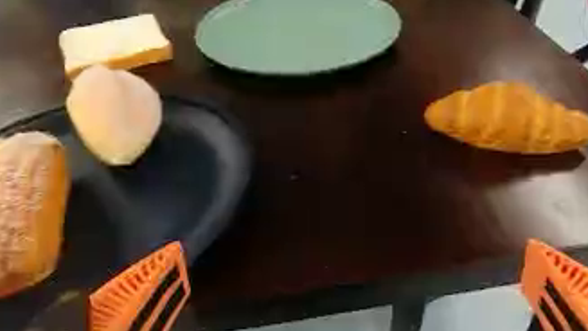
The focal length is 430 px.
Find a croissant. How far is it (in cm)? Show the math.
Pixel: (507, 119)
Edges: (507, 153), (514, 82)
Span in pixels = √((514 - 507)² + (153 - 82)²) = 71 px
True span ≈ 6.2 cm
Distance = focal length × true span / span in pixels = 430 × 6.2 / 71 = 37.5 cm
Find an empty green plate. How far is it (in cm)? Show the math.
Pixel: (301, 31)
Edges: (195, 41), (402, 22)
Span in pixels = √((402 - 195)² + (41 - 22)²) = 208 px
True span ≈ 24.8 cm
Distance = focal length × true span / span in pixels = 430 × 24.8 / 208 = 51.3 cm
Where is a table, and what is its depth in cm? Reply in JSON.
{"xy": [347, 161], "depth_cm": 36.2}
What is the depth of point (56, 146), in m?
0.282
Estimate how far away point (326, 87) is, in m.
0.449
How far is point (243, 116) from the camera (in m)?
0.404
